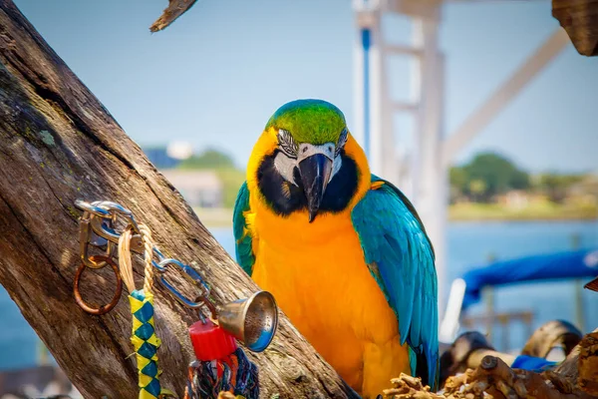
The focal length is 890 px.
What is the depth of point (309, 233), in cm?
106.7
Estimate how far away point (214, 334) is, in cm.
73.1
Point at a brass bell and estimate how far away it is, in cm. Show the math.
Location: (251, 320)
Edges: (217, 313), (277, 324)
Apparent size = sqrt((277 - 217)**2 + (324 - 313)**2) = 61 px
Real size ~ 5.0 cm
Depth = focal length * real size / apparent size = 890 * 5.0 / 61 = 73.0 cm
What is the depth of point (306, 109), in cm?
104.8
